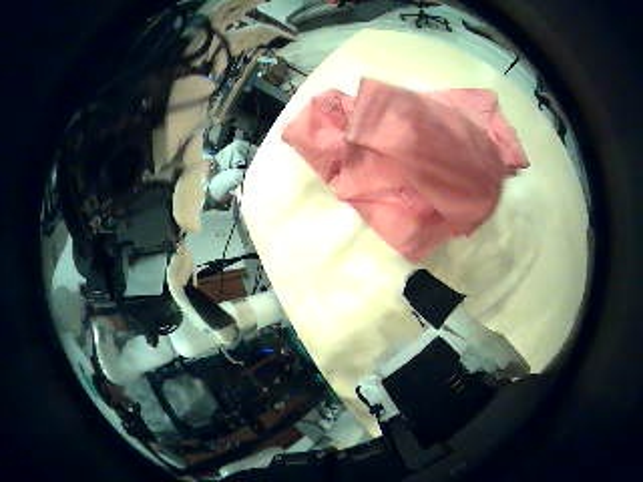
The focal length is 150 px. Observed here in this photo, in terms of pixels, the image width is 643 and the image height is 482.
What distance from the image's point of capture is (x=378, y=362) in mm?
212

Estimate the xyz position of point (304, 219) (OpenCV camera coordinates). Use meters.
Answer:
(-0.024, -0.035, 0.314)

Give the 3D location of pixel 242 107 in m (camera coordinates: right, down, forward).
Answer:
(-0.877, -1.540, 1.317)

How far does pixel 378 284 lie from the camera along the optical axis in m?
0.22

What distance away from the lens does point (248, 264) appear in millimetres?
819

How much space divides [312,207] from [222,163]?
1255 millimetres

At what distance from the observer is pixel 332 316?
277 mm

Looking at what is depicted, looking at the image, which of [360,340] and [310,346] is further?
[310,346]

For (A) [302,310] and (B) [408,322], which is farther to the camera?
(A) [302,310]

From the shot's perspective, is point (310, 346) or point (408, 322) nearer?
point (408, 322)

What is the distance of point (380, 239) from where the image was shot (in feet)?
0.72

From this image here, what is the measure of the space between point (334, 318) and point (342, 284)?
76mm

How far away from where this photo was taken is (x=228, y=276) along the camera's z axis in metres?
1.53

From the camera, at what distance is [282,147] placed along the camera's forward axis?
0.36 metres

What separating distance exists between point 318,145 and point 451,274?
25.3 cm

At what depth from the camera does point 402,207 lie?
164mm

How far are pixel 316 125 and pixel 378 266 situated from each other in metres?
0.23

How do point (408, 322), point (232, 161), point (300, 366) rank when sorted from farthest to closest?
point (232, 161) > point (300, 366) > point (408, 322)

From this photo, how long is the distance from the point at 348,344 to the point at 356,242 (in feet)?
0.66

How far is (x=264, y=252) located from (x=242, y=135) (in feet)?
7.48

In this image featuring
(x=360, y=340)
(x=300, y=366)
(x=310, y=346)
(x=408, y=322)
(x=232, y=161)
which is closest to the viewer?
(x=408, y=322)

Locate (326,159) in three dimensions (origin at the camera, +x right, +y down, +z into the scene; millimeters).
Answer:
(15, -111, 203)

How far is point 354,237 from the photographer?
0.25m
